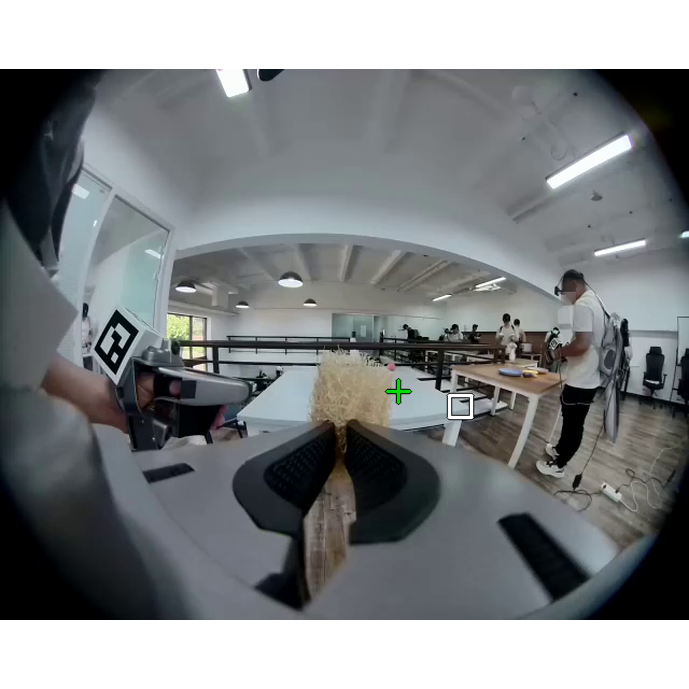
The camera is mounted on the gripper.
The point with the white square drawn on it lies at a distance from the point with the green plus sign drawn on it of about 34 centimetres.
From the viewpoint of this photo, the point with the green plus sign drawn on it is 89 centimetres away.
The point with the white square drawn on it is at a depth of 67 centimetres.
